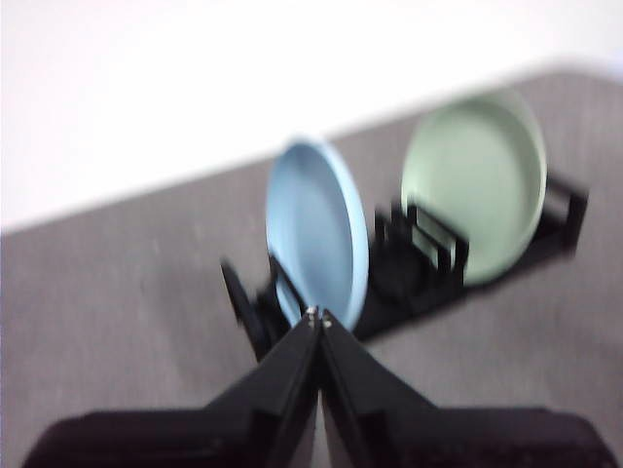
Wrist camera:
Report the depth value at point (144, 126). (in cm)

About 75.4 centimetres from the camera.

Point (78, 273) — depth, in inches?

The depth is 24.3 inches.

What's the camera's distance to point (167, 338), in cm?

Somewhere near 49.7 centimetres.

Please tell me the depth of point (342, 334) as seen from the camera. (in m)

0.111 metres or so.

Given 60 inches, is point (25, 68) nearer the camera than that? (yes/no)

yes

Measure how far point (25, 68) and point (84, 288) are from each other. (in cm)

About 34.1 centimetres apart.

